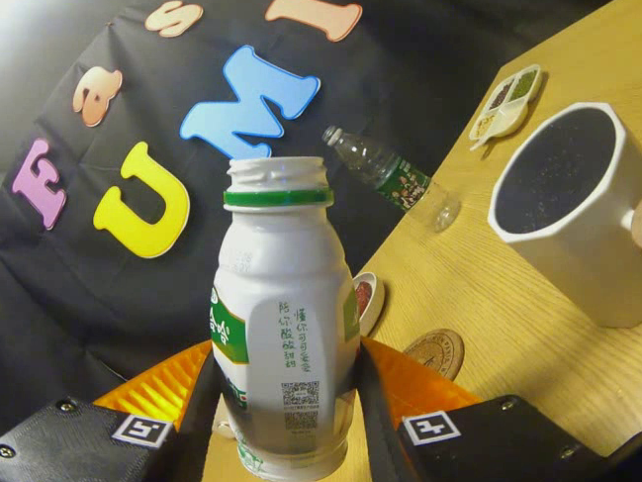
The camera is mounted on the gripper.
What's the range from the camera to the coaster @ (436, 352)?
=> About 238 mm from the camera.
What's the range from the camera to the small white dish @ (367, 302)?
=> About 383 mm from the camera.
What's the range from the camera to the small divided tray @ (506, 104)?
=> About 425 mm from the camera.
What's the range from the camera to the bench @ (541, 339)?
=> About 156 mm from the camera.
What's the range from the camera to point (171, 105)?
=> About 729 mm from the camera.
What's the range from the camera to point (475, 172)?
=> About 427 mm from the camera.
